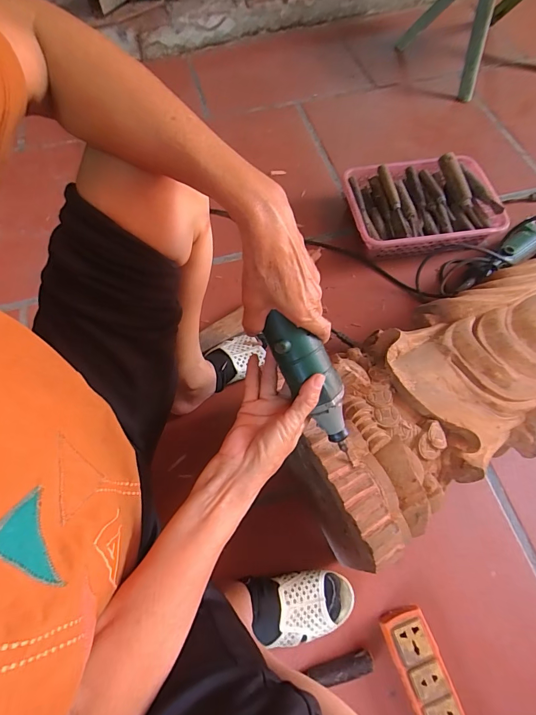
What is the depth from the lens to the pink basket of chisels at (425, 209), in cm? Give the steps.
Edges: (352, 219), (498, 196)
Physical span across the line of sight: about 32.9 cm
Span in the image = sqrt((498 - 352)^2 + (219 - 196)^2) = 148 px
Focal length: about 360 px
Distance from the camera = focal length * physical span / span in the image = 360 * 32.9 / 148 = 80.0 cm
